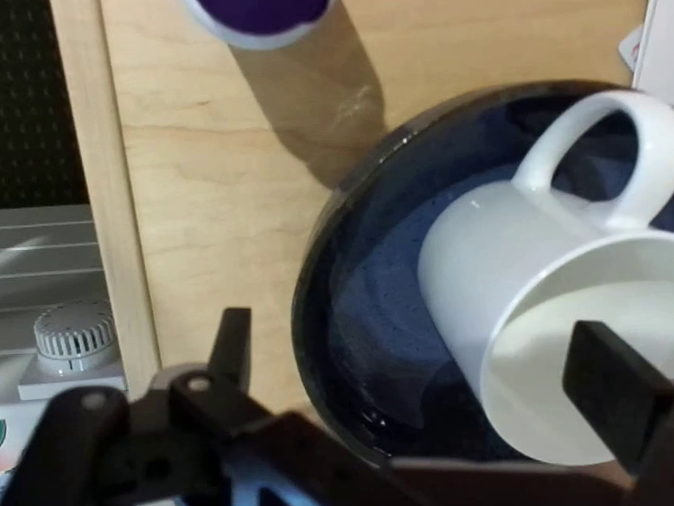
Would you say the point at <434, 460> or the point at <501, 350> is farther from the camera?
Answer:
point at <434, 460>
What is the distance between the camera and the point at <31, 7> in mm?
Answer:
873
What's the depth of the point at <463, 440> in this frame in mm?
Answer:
305
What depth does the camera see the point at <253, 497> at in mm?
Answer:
92
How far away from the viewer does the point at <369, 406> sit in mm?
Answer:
292
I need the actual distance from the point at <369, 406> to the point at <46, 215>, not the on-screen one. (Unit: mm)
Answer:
727
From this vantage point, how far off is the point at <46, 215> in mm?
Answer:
851
